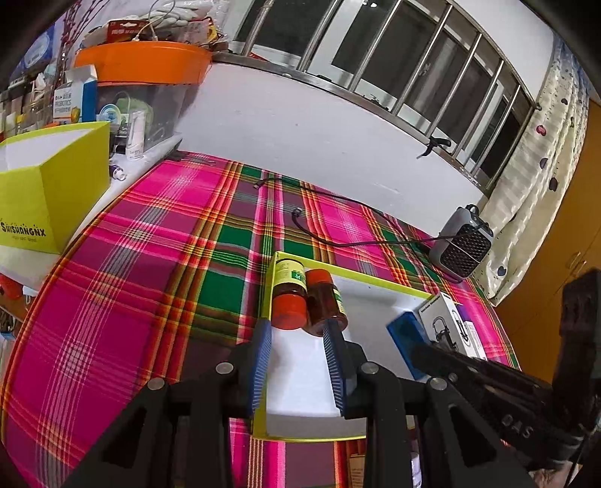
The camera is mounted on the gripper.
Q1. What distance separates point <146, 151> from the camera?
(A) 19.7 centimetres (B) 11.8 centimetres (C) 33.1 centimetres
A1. C

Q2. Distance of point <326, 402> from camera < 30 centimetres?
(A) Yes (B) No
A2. A

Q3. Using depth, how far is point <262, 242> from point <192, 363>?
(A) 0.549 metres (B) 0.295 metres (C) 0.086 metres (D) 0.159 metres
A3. D

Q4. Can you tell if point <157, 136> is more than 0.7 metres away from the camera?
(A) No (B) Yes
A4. A

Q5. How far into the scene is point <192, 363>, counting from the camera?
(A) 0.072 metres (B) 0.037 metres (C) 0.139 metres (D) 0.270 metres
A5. C

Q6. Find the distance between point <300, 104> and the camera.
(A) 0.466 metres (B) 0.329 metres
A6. A

